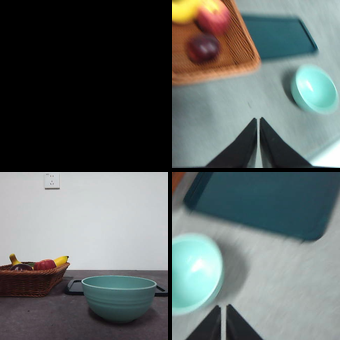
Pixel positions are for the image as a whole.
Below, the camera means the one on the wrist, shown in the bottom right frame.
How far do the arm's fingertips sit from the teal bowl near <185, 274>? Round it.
27 cm

